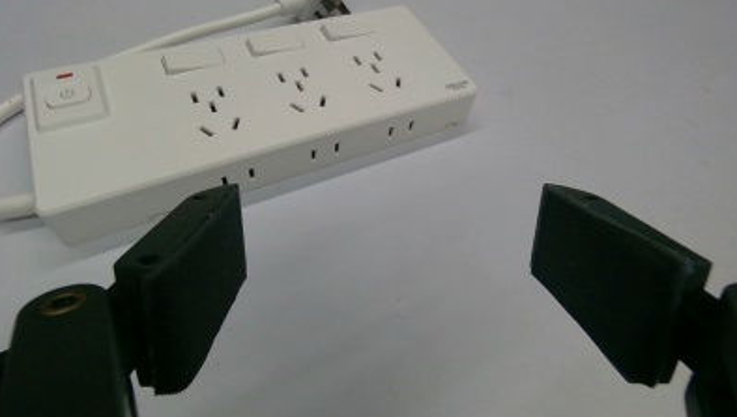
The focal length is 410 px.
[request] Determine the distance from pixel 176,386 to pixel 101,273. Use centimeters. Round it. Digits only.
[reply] 12
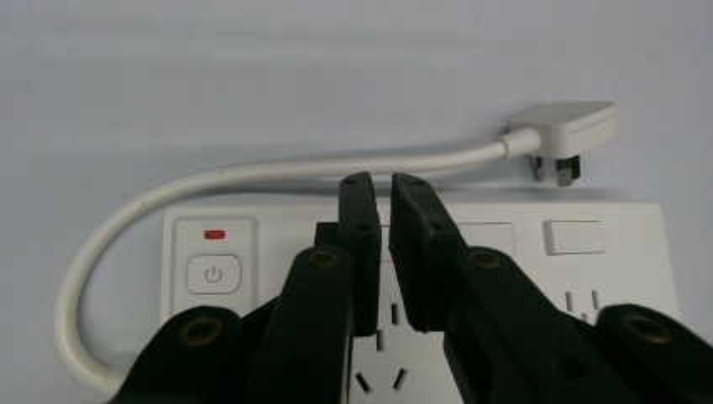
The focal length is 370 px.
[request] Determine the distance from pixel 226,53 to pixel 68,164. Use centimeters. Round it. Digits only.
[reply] 8
